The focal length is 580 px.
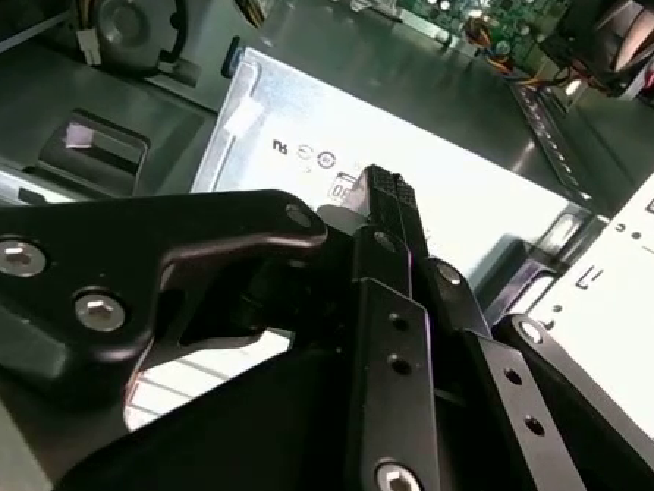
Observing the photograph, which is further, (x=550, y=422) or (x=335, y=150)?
(x=335, y=150)

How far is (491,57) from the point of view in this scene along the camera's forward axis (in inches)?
12.56

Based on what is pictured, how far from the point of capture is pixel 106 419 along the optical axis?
0.231 feet

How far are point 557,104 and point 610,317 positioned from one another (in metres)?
0.21

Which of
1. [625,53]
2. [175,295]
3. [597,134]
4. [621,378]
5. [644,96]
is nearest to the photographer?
[175,295]

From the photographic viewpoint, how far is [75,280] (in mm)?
74

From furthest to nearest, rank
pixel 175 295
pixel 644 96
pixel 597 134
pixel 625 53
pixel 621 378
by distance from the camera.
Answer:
pixel 621 378 → pixel 597 134 → pixel 625 53 → pixel 644 96 → pixel 175 295

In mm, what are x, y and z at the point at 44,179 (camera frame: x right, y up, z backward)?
(-107, 25, -221)

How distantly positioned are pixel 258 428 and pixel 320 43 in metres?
0.18

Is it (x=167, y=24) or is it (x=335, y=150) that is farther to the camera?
(x=167, y=24)

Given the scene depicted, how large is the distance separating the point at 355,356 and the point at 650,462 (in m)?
0.05

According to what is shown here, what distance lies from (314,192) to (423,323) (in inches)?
5.06

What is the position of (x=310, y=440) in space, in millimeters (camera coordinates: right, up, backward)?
(-2, -25, -74)

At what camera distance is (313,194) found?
8.61 inches

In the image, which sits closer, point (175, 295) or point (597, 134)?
point (175, 295)

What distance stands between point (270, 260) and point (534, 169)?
0.15m

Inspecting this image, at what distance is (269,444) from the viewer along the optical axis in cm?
7.2

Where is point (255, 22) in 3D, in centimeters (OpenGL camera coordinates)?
(-3.8, 11.8, -30.7)

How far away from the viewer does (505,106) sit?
0.907 ft

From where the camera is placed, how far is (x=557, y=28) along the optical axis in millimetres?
257

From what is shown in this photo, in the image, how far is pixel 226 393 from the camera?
7.7 centimetres

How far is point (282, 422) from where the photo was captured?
0.08 m

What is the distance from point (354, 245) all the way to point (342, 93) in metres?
0.09
